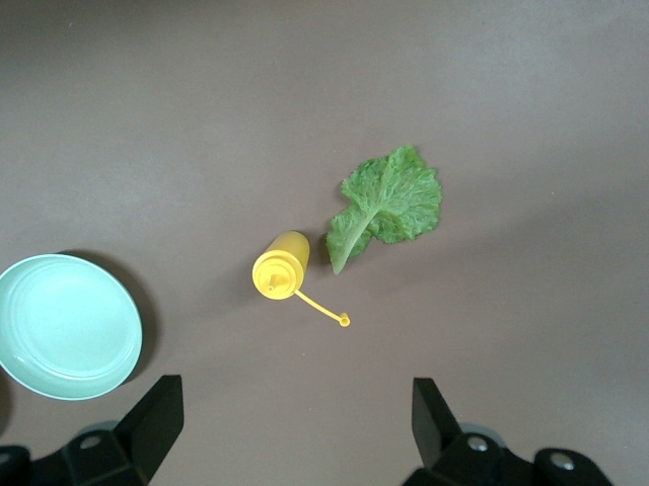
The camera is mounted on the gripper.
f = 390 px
> I'd like the distance from the camera to the spot at [297, 458].
1) 121 mm 2) 559 mm 3) 260 mm
2) 559 mm
> Range to the spot at [330, 57]?
1) 458 mm 2) 180 mm 3) 287 mm
1) 458 mm
> What's the camera's distance to the spot at [544, 216]?
1) 1026 mm 2) 493 mm
2) 493 mm
> Give the depth of the spot at [395, 243] relative to the camera.
1) 1049 mm 2) 501 mm 3) 239 mm
2) 501 mm
> Is the spot at [598, 410] in front of the spot at [203, 77], as seen from the camera?
1) Yes 2) No
2) No
